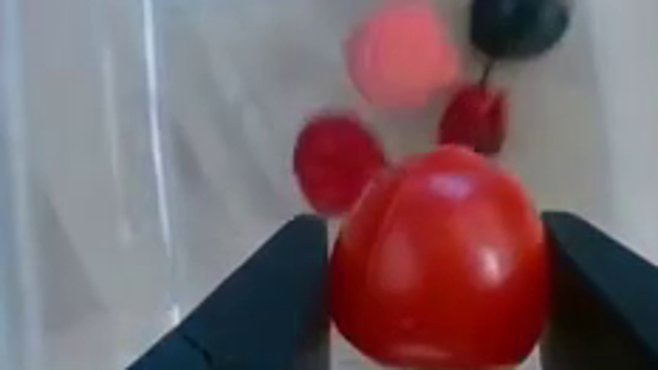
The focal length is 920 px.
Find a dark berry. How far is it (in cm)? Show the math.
Position in the image: (518, 7)
Endpoints: (470, 18), (569, 18)
Size in the image = 569 - 470 = 99 px
Real size ~ 2.5 cm
Depth = focal length * real size / size in the image = 920 * 2.5 / 99 = 23.2 cm
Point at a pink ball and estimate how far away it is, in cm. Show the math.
Position in the image: (399, 49)
Endpoints: (373, 13), (431, 100)
Size in the image = sqrt((431 - 373)**2 + (100 - 13)**2) = 105 px
Real size ~ 2.6 cm
Depth = focal length * real size / size in the image = 920 * 2.6 / 105 = 22.8 cm
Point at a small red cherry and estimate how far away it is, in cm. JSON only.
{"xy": [473, 122], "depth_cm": 22.9}
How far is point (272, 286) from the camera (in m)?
0.084
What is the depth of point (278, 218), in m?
0.245
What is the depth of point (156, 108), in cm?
25.1
